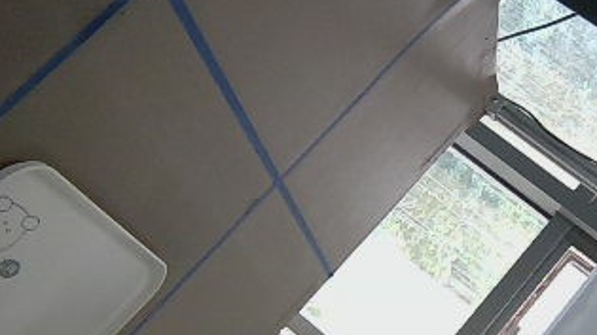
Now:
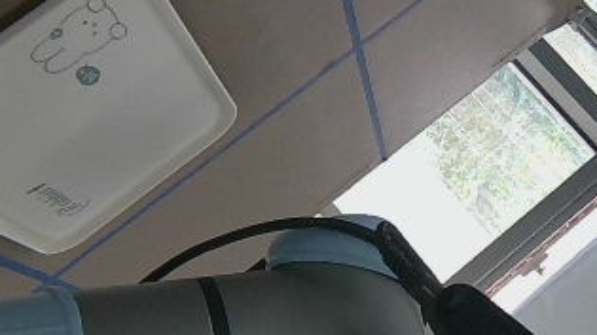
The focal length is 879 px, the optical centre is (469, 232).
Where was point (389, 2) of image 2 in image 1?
[300, 136]
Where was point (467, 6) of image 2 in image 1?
[380, 122]
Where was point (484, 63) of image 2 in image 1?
[411, 166]
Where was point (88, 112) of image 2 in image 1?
[15, 301]
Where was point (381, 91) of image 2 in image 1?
[312, 215]
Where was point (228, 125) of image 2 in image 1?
[161, 281]
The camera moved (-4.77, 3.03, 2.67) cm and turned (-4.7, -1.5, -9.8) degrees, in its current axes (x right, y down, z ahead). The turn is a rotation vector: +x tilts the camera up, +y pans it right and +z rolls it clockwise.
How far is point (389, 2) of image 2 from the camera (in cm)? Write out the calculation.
Same point in image 1: (300, 136)
Lens distortion: small
Corrected for the turn = (300, 136) rotated by (4.7, 1.5, 9.8) degrees = (347, 37)
Shift in x = 347 − 389 = -42 px
Pixels from centre = 347 − 469 = -122 px
Depth = (focal length × move right − pixels from centre × move ahead) / shift = (879 × (-4.77) − (-122) × 2.67) / (-42) = (-4192.83 − (-325.74)) / (-42) = -3867.09 / (-42) = 92.1 cm
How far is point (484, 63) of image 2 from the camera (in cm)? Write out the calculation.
Same point in image 1: (411, 166)
Lens distortion: small
Corrected for the turn = (411, 166) rotated by (4.7, 1.5, 9.8) degrees = (452, 86)
Shift in x = 452 − 484 = -32 px
Pixels from centre = 452 − 469 = -17 px
Depth = (focal length × move right − pixels from centre × move ahead) / shift = (879 × (-4.77) − (-17) × 2.67) / (-32) = (-4192.83 − (-45.39)) / (-32) = -4147.44 / (-32) = 129.6 cm
